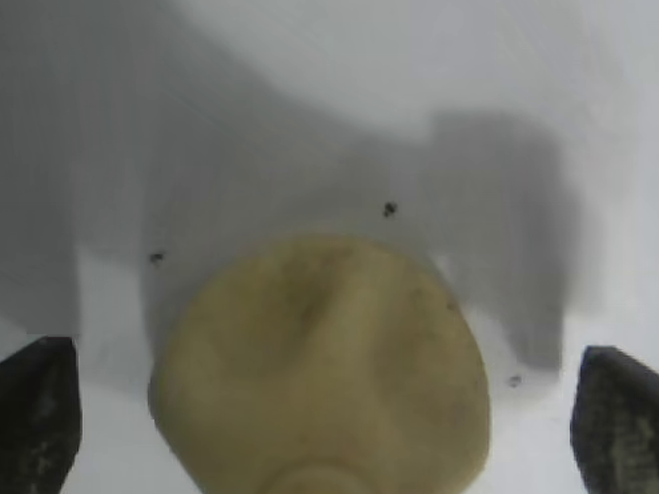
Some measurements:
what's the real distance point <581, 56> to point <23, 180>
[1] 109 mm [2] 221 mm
1
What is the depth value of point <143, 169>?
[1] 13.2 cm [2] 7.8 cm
1
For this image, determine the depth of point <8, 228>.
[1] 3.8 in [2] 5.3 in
2
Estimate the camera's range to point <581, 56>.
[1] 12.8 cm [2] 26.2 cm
1
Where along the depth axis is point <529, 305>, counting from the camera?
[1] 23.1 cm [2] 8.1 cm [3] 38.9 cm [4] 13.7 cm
4
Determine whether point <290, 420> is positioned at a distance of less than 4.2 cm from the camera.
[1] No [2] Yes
1
